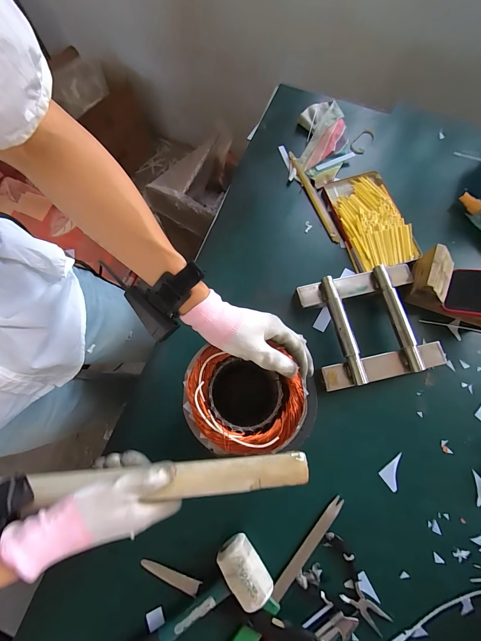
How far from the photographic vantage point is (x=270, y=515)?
1.336 ft

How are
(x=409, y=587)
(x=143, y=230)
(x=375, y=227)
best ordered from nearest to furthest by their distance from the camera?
(x=143, y=230) < (x=409, y=587) < (x=375, y=227)

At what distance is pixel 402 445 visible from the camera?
437 millimetres

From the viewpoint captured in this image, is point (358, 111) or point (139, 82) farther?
point (139, 82)

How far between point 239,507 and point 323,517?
0.119m

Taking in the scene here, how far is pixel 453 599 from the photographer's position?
382 millimetres

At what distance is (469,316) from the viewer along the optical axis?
1.551ft

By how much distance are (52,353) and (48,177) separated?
0.200 m

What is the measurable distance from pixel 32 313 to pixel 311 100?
66.1 centimetres

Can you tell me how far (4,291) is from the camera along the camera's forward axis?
1.052ft

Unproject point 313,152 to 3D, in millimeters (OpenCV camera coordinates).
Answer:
(147, -339, 580)

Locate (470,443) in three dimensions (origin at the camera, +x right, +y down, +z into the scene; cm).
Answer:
(34.9, 18.7, 43.5)

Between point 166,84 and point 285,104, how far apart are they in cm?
90.7

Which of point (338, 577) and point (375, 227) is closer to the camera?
point (338, 577)

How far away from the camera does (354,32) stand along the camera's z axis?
1108 millimetres

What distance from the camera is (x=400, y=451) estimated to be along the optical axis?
434 millimetres

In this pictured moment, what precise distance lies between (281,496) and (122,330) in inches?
15.16

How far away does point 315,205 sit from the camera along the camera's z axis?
0.563 metres

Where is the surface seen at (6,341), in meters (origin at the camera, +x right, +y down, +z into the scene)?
(-0.254, 0.023, 0.311)

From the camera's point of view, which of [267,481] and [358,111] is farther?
[358,111]

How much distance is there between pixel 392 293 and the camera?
46.6 cm

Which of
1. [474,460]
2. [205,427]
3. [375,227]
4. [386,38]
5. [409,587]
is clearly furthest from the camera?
[386,38]

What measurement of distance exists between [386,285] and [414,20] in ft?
4.134
